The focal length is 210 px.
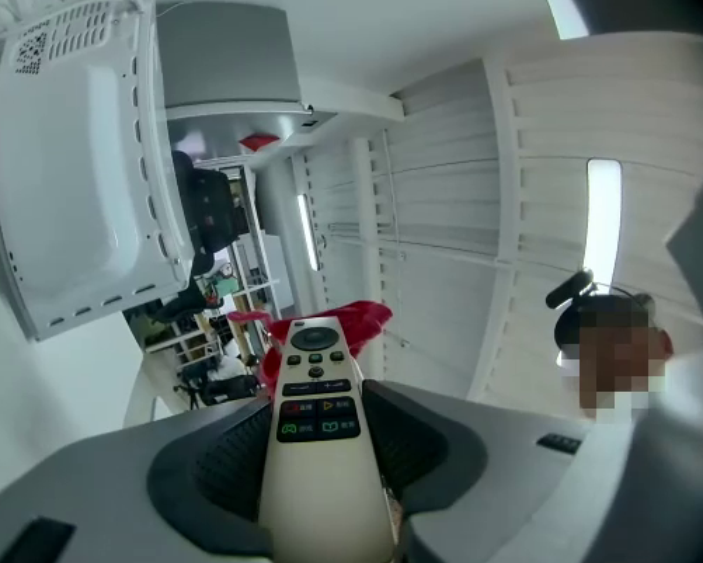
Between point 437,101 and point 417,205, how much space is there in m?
0.94

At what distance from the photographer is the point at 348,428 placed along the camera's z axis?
0.265ft

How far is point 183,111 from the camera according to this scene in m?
0.41

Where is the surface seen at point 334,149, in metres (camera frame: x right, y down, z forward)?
(-0.176, -1.738, 2.527)

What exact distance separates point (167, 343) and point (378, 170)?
3056 millimetres

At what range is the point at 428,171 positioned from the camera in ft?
5.83

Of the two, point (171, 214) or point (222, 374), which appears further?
point (222, 374)

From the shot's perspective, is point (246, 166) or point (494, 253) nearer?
point (494, 253)

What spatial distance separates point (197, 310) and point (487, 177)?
267.1 cm

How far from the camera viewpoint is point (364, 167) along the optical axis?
2204 millimetres

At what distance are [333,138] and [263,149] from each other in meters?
1.38

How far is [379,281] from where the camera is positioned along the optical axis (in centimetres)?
278.2

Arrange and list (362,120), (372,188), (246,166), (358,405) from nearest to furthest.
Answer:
1. (358,405)
2. (362,120)
3. (372,188)
4. (246,166)

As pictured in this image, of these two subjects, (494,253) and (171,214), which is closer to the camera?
(171,214)

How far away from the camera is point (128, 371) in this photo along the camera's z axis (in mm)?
310

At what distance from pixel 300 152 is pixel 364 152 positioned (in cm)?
144.3

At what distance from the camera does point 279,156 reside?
2930mm

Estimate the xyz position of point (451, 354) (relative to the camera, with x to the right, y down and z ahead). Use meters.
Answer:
(1.123, 0.800, 2.242)

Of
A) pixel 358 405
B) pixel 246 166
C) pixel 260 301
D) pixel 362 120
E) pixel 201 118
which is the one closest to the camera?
pixel 358 405

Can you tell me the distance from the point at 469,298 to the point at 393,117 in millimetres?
1757

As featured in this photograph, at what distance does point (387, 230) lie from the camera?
7.849 ft

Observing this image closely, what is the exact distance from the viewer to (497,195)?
1421mm

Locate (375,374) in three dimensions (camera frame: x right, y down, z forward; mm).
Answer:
(416, 1501, 3311)
